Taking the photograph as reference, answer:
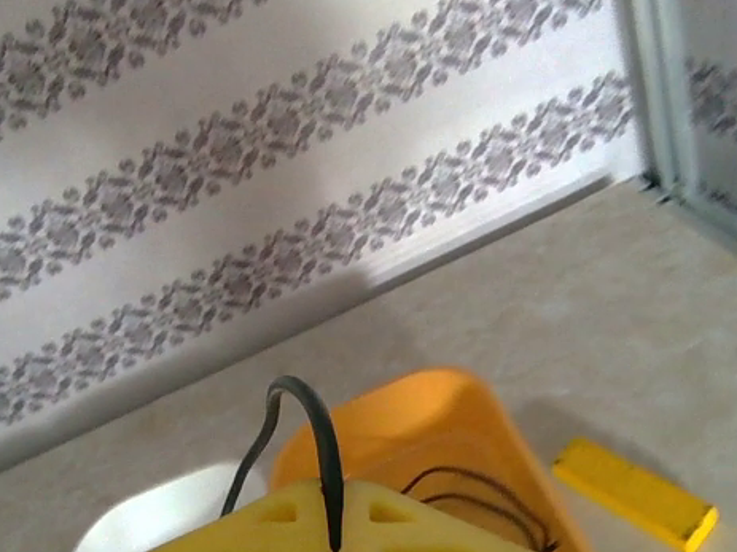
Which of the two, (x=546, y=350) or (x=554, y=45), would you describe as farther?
(x=554, y=45)

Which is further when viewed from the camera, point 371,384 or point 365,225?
point 365,225

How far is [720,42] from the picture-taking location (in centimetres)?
53.6

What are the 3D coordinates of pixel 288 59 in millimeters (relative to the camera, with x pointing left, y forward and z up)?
(71, 552, 192)

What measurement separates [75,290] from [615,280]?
51.0cm

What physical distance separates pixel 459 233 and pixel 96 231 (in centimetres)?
37.0

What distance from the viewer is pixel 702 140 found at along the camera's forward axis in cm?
62.4

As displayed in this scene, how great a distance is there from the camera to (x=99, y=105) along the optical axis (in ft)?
1.752

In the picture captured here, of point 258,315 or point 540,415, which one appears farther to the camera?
point 258,315

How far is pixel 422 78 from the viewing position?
588 millimetres

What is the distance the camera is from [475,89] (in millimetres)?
604

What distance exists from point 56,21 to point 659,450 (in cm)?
55.4

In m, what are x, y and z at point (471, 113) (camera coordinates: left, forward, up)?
(-0.099, 0.615, 0.157)

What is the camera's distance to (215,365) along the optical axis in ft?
2.253

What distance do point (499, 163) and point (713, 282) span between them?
23.1 cm

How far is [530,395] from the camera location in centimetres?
48.6

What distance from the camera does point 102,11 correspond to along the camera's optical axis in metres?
0.500
